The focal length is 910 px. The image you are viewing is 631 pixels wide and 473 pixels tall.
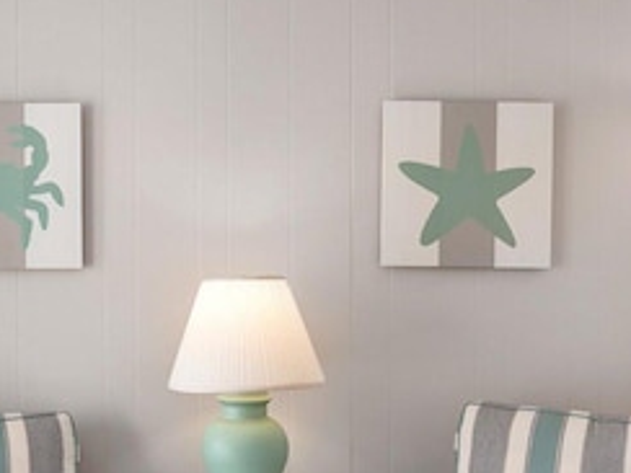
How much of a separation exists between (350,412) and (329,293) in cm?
39

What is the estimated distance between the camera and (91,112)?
291 centimetres

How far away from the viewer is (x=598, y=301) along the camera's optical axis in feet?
10.1

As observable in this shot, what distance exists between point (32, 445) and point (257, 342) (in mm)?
734

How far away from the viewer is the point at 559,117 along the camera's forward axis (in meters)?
3.09

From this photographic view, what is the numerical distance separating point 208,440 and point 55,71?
1.28m

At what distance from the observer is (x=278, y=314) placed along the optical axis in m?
2.52

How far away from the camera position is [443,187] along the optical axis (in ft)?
9.84

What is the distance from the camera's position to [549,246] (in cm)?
302

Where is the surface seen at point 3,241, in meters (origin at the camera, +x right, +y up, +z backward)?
(-0.99, -0.02, -2.81)

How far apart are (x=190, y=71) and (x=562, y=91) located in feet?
3.92

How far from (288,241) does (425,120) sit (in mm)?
575

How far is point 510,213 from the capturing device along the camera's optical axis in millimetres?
3020

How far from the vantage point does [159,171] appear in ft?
9.58

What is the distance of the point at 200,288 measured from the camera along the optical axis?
8.73ft

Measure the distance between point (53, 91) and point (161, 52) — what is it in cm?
37

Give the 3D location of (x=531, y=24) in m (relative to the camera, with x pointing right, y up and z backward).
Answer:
(0.67, 0.67, -3.10)

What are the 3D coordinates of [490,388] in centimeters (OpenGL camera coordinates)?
(56, -50, -302)
